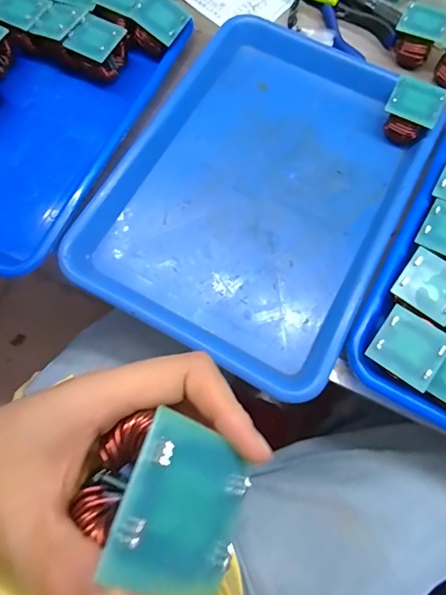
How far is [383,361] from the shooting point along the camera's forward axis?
29.6 cm

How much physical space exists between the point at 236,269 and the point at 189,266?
0.043m

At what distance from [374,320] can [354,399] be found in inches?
8.79

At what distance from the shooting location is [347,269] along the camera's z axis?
356 mm

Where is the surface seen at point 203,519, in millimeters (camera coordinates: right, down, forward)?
(-6, 69, 137)

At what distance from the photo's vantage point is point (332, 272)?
35.9 cm

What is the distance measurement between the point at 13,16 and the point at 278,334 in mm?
412

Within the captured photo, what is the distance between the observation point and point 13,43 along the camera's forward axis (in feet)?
1.343

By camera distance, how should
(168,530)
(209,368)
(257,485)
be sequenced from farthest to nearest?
(257,485)
(209,368)
(168,530)

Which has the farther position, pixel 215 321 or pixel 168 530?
pixel 215 321

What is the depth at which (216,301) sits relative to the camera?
359 mm

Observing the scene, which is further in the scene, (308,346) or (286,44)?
(286,44)

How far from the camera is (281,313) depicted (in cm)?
35.4

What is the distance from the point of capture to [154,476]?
0.411 feet

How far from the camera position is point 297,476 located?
1.486 feet

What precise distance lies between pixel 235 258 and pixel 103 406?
0.790 feet

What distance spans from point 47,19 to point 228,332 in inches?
14.33

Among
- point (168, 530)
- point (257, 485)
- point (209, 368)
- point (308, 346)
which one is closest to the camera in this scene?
point (168, 530)

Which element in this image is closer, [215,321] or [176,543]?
[176,543]

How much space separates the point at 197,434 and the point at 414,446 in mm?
336

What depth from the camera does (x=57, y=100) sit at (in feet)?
1.388

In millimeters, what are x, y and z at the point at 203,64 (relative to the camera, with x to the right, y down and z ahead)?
(-20, -239, 391)

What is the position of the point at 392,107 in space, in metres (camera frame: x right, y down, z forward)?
(0.157, -0.176, 0.349)
